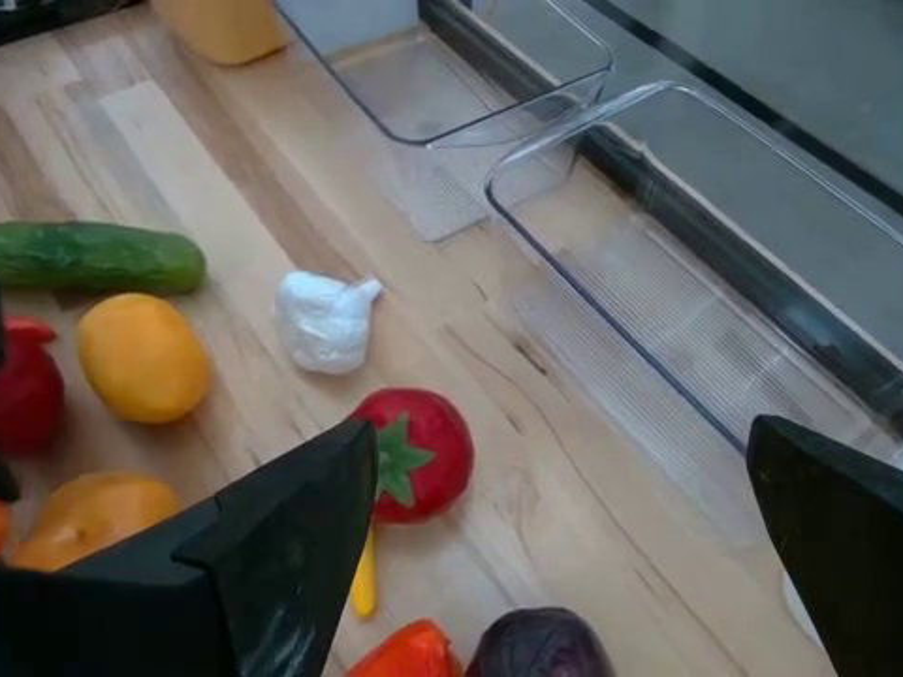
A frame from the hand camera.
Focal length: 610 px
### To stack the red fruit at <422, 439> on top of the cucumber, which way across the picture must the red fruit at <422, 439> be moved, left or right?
left

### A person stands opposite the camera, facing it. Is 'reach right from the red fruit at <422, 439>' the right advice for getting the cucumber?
yes

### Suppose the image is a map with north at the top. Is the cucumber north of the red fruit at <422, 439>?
yes

